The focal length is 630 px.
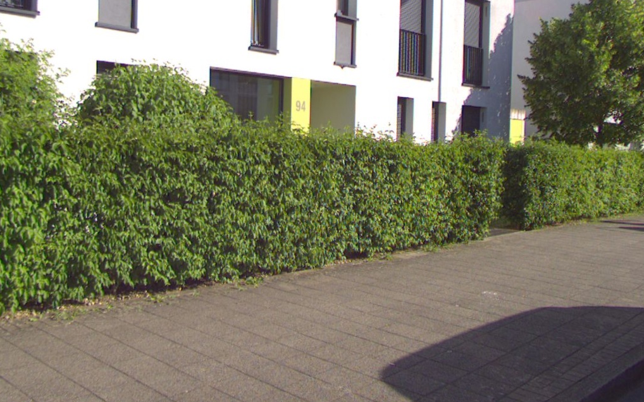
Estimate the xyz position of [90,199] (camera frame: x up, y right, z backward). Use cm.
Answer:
(0, -191, -499)

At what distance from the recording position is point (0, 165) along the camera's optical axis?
433 cm

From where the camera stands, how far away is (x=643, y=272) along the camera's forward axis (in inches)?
318

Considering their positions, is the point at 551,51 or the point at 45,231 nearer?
the point at 45,231

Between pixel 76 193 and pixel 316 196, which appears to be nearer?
pixel 76 193

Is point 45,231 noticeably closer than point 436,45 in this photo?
Yes

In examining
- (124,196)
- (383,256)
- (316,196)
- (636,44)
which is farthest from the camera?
(636,44)

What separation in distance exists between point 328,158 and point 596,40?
12.9 metres

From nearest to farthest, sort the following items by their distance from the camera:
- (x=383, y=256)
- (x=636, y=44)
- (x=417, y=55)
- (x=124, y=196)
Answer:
(x=124, y=196) → (x=383, y=256) → (x=417, y=55) → (x=636, y=44)

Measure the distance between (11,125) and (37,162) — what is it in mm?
328

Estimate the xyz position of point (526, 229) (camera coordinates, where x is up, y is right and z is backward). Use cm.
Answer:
(-44, 335, -1121)

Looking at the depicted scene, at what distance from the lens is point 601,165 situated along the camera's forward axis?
14.2 meters

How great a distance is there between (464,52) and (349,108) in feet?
15.5

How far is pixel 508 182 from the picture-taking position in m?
11.8

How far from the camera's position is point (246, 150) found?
242 inches

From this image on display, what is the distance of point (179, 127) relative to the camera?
225 inches

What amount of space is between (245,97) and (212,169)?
23.9ft

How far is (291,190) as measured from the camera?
668 cm

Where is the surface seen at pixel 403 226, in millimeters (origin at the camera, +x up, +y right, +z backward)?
(-309, 1026, -8523)

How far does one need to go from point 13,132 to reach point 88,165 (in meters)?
0.69

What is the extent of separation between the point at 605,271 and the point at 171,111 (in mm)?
5310

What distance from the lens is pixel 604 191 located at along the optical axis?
1445 cm

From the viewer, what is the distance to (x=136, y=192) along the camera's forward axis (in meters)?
5.36
